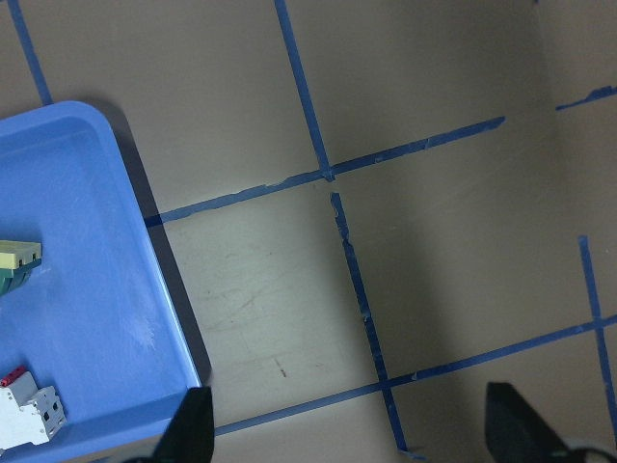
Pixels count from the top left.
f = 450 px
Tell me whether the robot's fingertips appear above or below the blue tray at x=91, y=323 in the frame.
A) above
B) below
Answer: B) below
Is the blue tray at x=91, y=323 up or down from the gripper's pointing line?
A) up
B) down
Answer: B) down
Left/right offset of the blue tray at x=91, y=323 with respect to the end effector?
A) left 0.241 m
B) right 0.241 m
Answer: A) left 0.241 m
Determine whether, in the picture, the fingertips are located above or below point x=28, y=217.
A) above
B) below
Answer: B) below
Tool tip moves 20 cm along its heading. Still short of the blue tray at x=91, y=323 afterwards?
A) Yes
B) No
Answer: A) Yes
